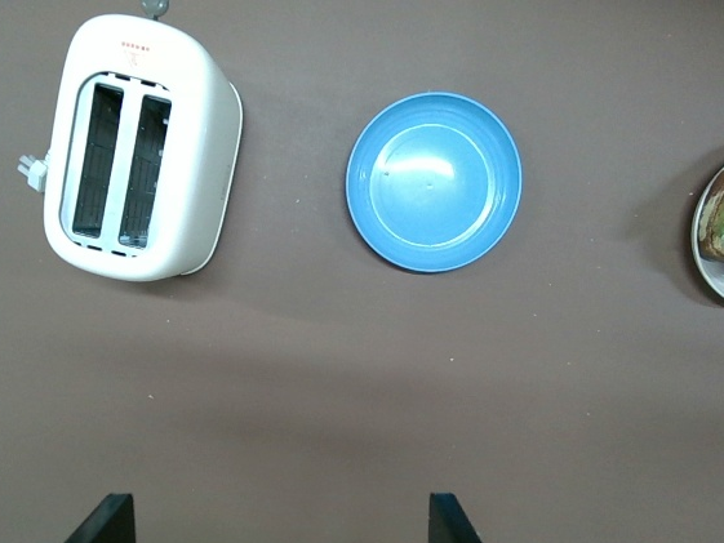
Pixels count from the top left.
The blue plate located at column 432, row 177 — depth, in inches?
Approximately 22.7 in
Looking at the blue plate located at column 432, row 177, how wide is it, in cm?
Approximately 19.6 cm
